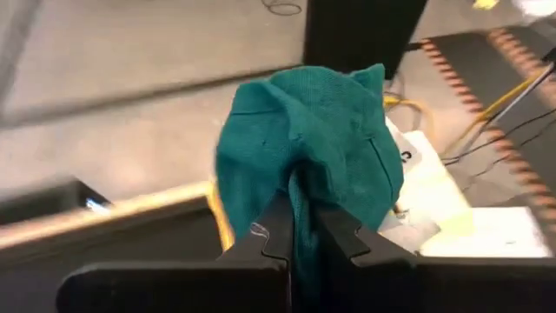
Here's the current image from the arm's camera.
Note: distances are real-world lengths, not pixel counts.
* **the spot at pixel (x=493, y=89) → the spot at pixel (x=243, y=51) length:** 4.8 feet
* **the spot at pixel (x=258, y=122) distance from the spot at pixel (x=181, y=154):** 4.4 feet
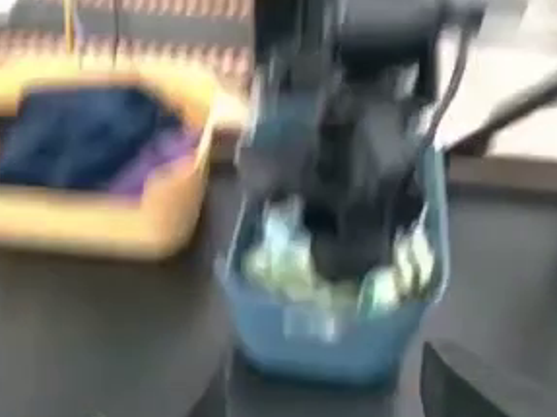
* **the spot at pixel (x=2, y=39) → the spot at pixel (x=255, y=379) length:** 8.3 feet
* **the spot at pixel (x=323, y=191) distance from the spot at pixel (x=261, y=377):** 0.6 feet
